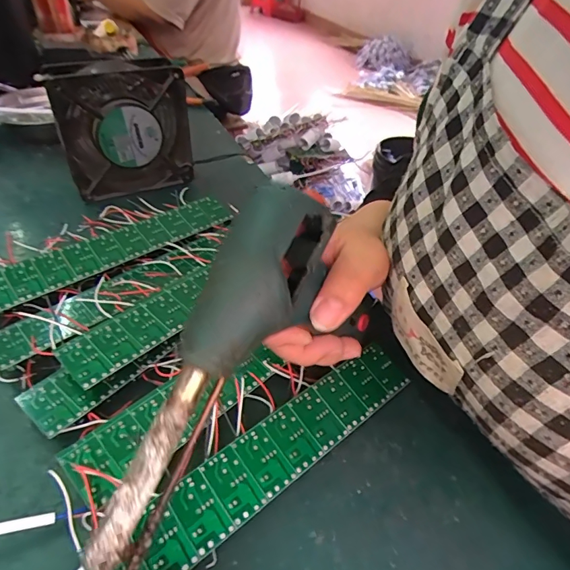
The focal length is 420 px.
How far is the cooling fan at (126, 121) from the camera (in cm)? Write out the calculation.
Endpoints: (56, 127), (189, 127)
Actual span ~ 13.2 cm
Span in pixels = 189 - 56 = 133 px
Distance from the camera = focal length * actual span / span in pixels = 420 * 13.2 / 133 = 41.7 cm
